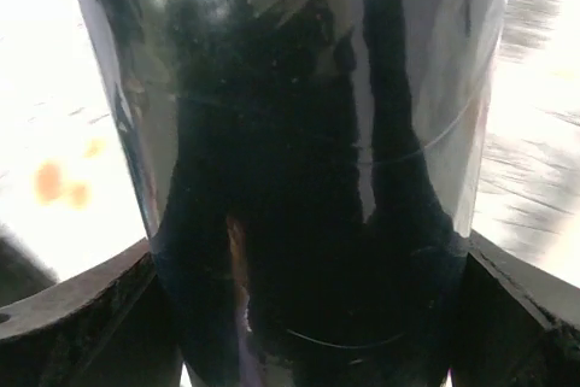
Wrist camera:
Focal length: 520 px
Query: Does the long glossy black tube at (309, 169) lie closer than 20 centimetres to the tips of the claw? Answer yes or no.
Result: yes
